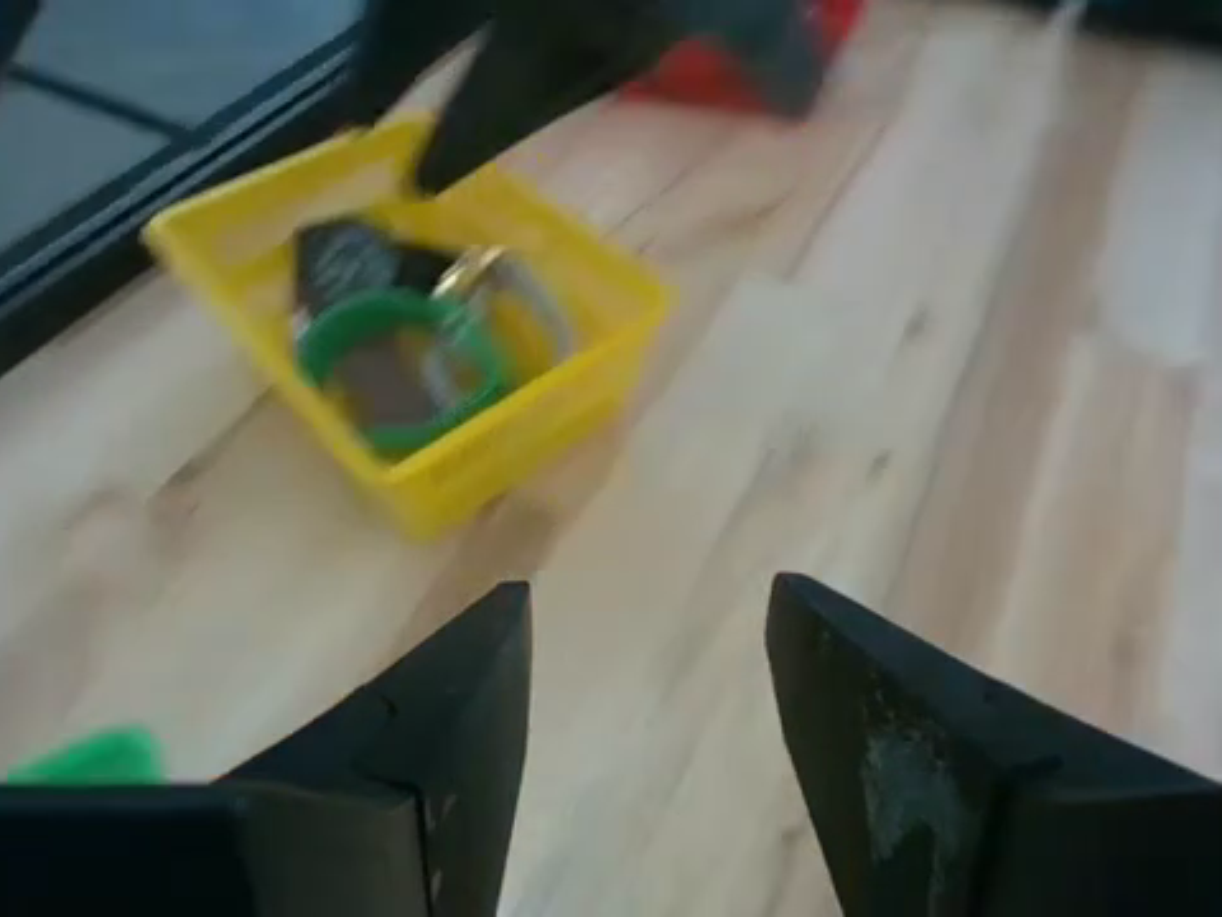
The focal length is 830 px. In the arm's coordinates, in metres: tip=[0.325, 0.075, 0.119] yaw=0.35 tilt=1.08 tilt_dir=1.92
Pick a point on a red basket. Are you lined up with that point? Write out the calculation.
Red basket: at (693, 77)
Going straight down, the gripper lands at: (626, 886)
Offset right in the image ≈ 0.046 m
Offset up in the image ≈ 0.372 m
Image right, in the arm's axes = (cos(yaw), sin(yaw)) = (cos(0.35), sin(0.35)) = (0.939, 0.343)
Image up, in the arm's axes = (-sin(yaw), cos(yaw)) = (-0.343, 0.939)
Move = offset right × image right + offset up × image up = 0.046 × (0.939, 0.343) + 0.372 × (-0.343, 0.939) = (-0.084, 0.365) m
Goal = tip + move = (0.325, 0.075) + (-0.084, 0.365) = (0.241, 0.440) m
Distance to move = √((-0.084)² + 0.365²) = 0.375 m
Lined up (within 0.02 m)? 0.375 ≥ 0.02, so no
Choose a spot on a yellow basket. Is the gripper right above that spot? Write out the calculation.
Yellow basket: at (217, 238)
Going straight down, the gripper lands at: (626, 886)
Offset right in the image ≈ -0.142 m
Offset up in the image ≈ 0.200 m
Image right, in the arm's axes = (cos(yaw), sin(yaw)) = (cos(0.35), sin(0.35)) = (0.939, 0.343)
Image up, in the arm's axes = (-sin(yaw), cos(yaw)) = (-0.343, 0.939)
Move = offset right × image right + offset up × image up = -0.142 × (0.939, 0.343) + 0.200 × (-0.343, 0.939) = (-0.202, 0.139) m
Goal = tip + move = (0.325, 0.075) + (-0.202, 0.139) = (0.123, 0.214) m
Distance to move = √((-0.202)² + 0.139²) = 0.245 m
Lined up (within 0.02 m)? 0.245 ≥ 0.02, so no
